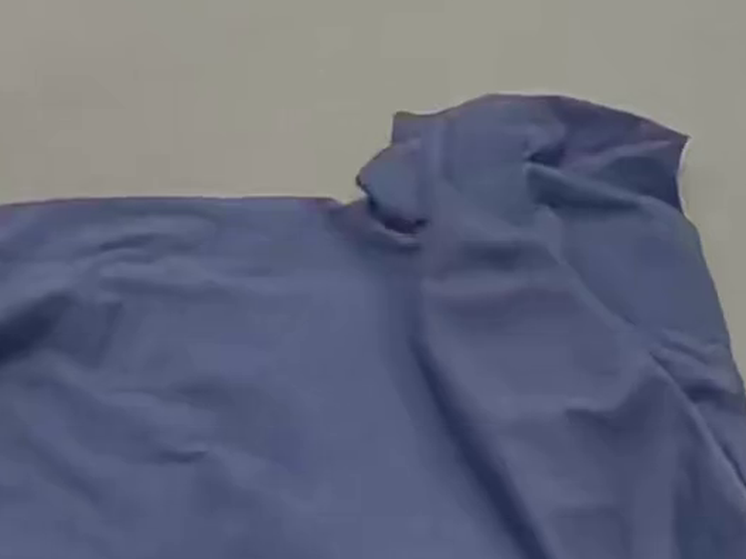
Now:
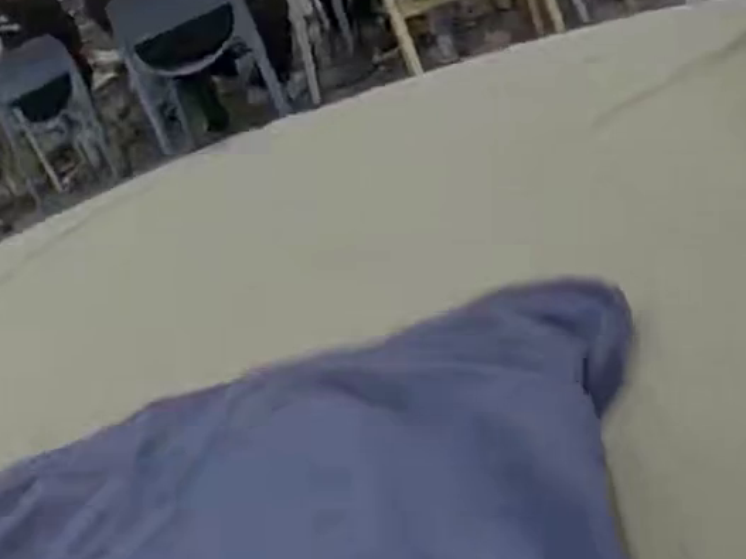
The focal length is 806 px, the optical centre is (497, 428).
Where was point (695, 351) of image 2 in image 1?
[743, 197]
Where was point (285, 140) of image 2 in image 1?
out of view
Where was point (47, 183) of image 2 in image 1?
out of view
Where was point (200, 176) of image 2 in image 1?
out of view
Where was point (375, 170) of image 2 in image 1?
out of view
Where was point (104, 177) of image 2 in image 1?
out of view
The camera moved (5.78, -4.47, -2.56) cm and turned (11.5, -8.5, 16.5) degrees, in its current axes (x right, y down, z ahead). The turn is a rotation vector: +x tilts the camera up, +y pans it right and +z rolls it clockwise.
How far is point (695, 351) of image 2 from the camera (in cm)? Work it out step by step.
In image 1: (743, 197)
Lens distortion: too large to triangulate
Depth ≈ 45.9 cm
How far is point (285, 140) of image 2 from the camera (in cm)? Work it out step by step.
In image 1: out of view, so can't triangulate
Depth ≈ 108.2 cm
